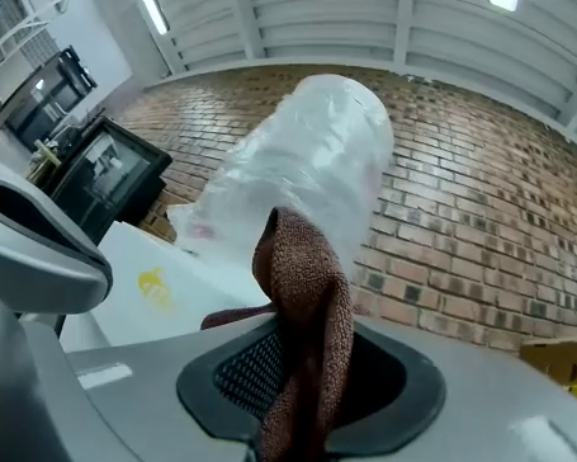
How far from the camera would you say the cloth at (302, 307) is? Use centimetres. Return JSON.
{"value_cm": 8.7}
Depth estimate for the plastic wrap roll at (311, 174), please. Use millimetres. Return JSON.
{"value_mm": 221}
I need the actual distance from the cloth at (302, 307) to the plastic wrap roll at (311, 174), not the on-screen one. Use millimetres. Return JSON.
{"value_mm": 170}
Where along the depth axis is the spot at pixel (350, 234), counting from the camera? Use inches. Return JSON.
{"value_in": 9.6}
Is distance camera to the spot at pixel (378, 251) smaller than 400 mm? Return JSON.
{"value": false}
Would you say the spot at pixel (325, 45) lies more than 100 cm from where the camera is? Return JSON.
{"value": true}
